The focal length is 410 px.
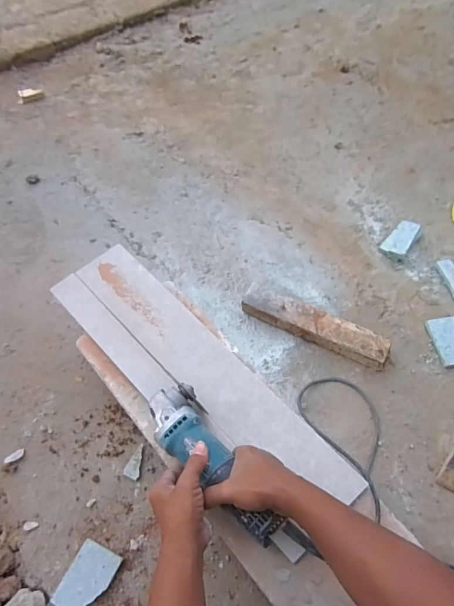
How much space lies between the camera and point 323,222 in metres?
0.965

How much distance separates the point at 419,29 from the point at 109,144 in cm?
102.2

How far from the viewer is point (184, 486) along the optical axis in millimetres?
441

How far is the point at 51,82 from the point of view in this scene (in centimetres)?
135.6

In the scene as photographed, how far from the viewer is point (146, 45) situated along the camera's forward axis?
4.740ft

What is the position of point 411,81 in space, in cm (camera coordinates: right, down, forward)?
(52.0, -58.9, 127.1)

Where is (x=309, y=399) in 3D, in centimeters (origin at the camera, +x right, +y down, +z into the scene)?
(14.8, 17.8, 70.9)

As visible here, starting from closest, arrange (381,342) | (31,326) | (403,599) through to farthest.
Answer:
(403,599), (381,342), (31,326)

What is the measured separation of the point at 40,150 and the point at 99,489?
89.7cm

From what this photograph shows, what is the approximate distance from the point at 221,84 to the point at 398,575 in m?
1.308

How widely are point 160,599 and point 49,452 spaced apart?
0.445 meters

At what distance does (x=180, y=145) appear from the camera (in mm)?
1164

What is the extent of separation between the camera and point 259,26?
150.9 centimetres

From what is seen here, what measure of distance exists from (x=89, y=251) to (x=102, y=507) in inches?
21.77

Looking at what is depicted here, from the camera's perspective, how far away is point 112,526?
2.051 feet

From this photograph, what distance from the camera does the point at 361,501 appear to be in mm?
516

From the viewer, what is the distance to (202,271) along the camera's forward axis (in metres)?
0.911

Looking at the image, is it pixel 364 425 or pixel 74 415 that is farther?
pixel 74 415

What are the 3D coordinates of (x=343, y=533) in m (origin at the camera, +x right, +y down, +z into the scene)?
(0.108, 0.214, 0.342)

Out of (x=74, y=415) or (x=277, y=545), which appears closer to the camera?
(x=277, y=545)

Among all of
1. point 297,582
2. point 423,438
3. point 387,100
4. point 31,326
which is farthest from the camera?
point 387,100

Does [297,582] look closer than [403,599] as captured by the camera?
No

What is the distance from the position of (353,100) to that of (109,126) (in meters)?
0.654
